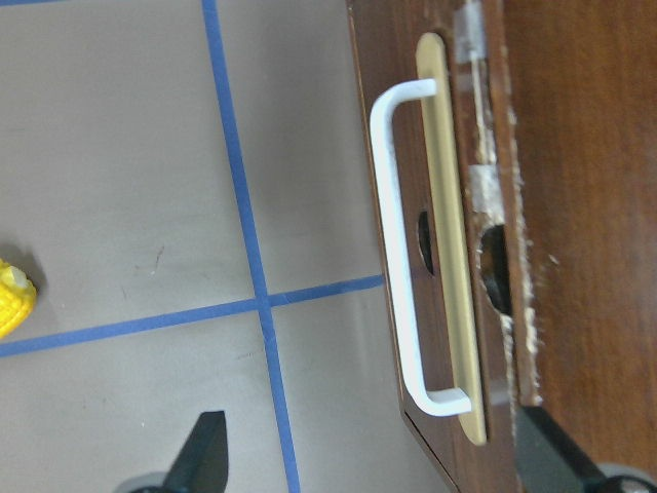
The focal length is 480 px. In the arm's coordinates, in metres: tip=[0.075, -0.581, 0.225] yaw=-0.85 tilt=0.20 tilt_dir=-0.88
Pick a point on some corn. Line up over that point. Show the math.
Corn: pixel (16, 290)
Where the gripper would land: (293, 288)
Offset right in the picture: about -0.187 m
Offset up in the picture: about 0.017 m
Picture right, in the arm's axes = (cos(yaw), sin(yaw)) = (cos(-0.85), sin(-0.85)) = (0.660, -0.751)
Picture up, in the arm's axes = (-sin(yaw), cos(yaw)) = (0.751, 0.660)
Move = offset right * picture right + offset up * picture up = -0.187 * (0.660, -0.751) + 0.017 * (0.751, 0.660) = (-0.111, 0.152) m
Goal = tip + move = (0.075, -0.581) + (-0.111, 0.152) = (-0.036, -0.429) m
Distance to move = sqrt((-0.111)^2 + 0.152^2) = 0.188 m
Lined up already (within 0.02 m)? 0.188 >= 0.02, so no
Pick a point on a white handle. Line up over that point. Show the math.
White handle: pixel (441, 403)
Where the gripper would land: (293, 288)
Offset right in the picture: about 0.057 m
Offset up in the picture: about -0.032 m
Picture right, in the arm's axes = (cos(yaw), sin(yaw)) = (cos(-0.85), sin(-0.85)) = (0.660, -0.751)
Picture up, in the arm's axes = (-sin(yaw), cos(yaw)) = (0.751, 0.660)
Move = offset right * picture right + offset up * picture up = 0.057 * (0.660, -0.751) + (-0.032) * (0.751, 0.660) = (0.014, -0.064) m
Goal = tip + move = (0.075, -0.581) + (0.014, -0.064) = (0.089, -0.645) m
Distance to move = sqrt(0.014^2 + (-0.064)^2) = 0.066 m
Lined up already (within 0.02 m)? 0.066 >= 0.02, so no
